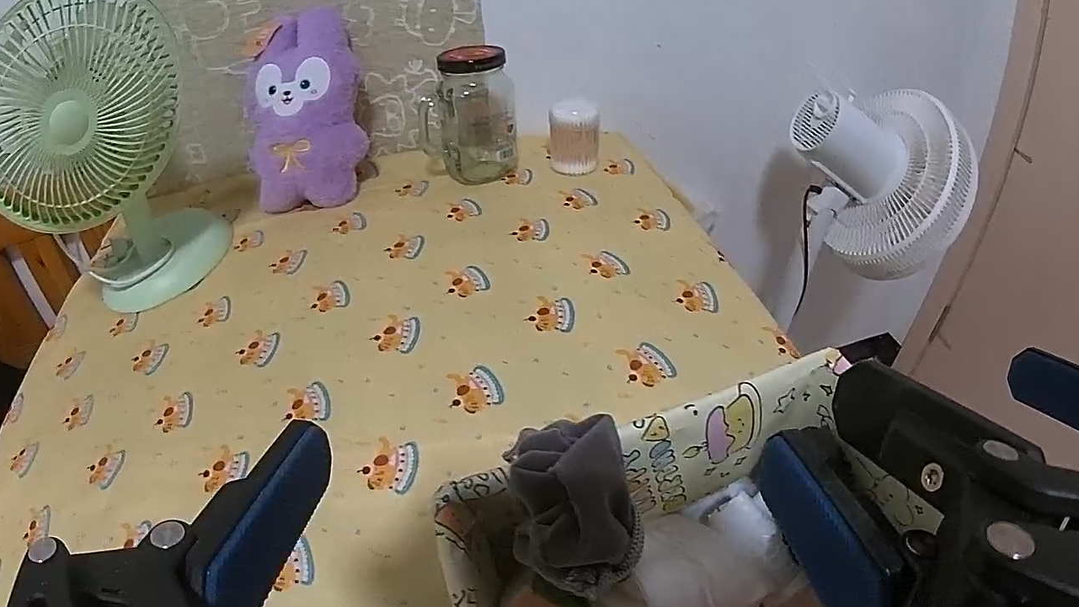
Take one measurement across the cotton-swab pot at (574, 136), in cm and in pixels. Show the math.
True size ≈ 8.6 cm
Opposite edges: (574, 98), (574, 175)
Apparent size = 175 − 98 = 77 px
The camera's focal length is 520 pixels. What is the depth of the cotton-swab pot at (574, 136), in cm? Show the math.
Distance = focal length × true size / apparent size = 520 × 8.6 / 77 = 58.1 cm
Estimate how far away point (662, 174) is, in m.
0.735
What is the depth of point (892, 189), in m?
0.571
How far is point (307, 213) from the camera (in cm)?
52.1
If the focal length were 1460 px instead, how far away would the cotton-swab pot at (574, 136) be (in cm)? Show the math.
Distance = focal length × true size / apparent size = 1460 × 8.6 / 77 = 163.1 cm
